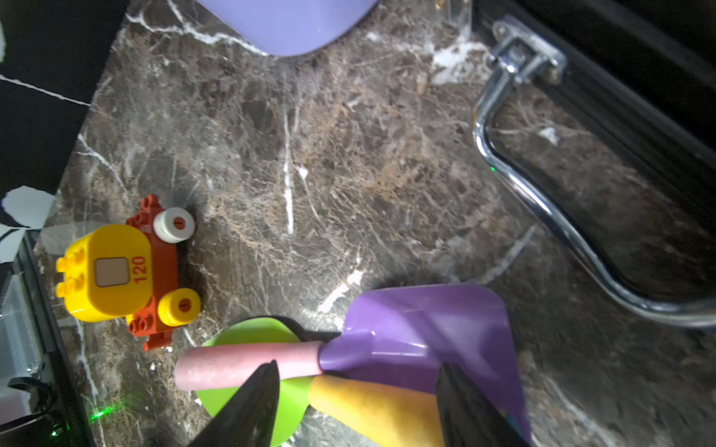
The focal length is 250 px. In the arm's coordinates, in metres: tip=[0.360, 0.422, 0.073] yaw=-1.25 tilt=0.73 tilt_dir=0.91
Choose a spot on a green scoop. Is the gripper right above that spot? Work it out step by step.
Green scoop: pixel (251, 337)
Spot straight below the gripper: (387, 346)
Offset right in the image: about -0.106 m
Offset up in the image: about -0.010 m (as if seen from straight overhead; perspective puts the point's pixel above the landing spot)
Image right, in the arm's axes = (cos(yaw), sin(yaw)) = (cos(-1.25), sin(-1.25)) = (0.315, -0.949)
Image up, in the arm's axes = (-sin(yaw), cos(yaw)) = (0.949, 0.315)
Move = offset right * image right + offset up * image up = -0.106 * (0.315, -0.949) + (-0.010) * (0.949, 0.315) = (-0.043, 0.097) m
Target = tip + move = (0.360, 0.422) + (-0.043, 0.097) = (0.317, 0.519) m
Distance to move = sqrt((-0.043)^2 + 0.097^2) = 0.106 m
Lined up (within 0.02 m)? 0.106 >= 0.02, so no
